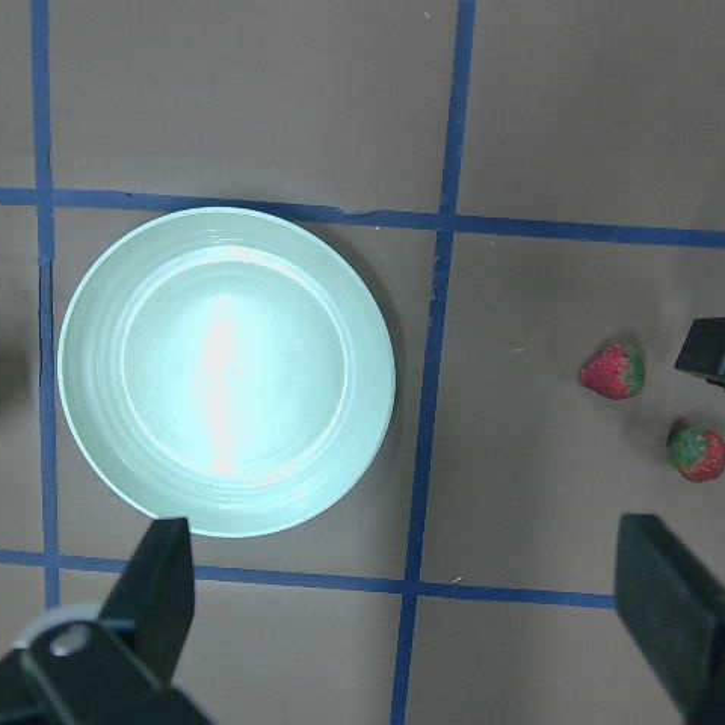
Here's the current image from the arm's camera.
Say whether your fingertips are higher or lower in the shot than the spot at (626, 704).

higher

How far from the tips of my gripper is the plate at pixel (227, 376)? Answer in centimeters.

around 28.9 cm

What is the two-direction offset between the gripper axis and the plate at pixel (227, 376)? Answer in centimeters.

left by 9.4 cm, down by 2.8 cm

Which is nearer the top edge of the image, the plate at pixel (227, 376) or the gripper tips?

the plate at pixel (227, 376)

